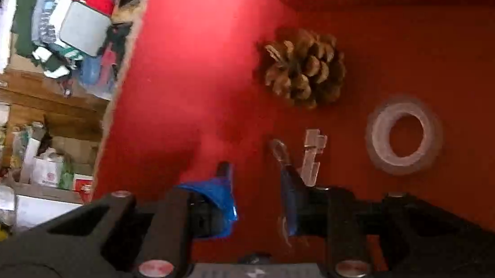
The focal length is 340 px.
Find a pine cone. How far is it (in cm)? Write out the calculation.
Location: (307, 73)
Endpoints: (268, 68), (345, 68)
Size in pixels = 345 - 268 = 77 px
Physical size ~ 5.0 cm
Distance = focal length * physical size / size in pixels = 340 * 5.0 / 77 = 22.1 cm
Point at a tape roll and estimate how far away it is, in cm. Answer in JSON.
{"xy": [397, 107], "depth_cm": 17.9}
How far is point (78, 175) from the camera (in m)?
1.79
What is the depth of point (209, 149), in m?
0.21
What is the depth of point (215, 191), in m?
0.10
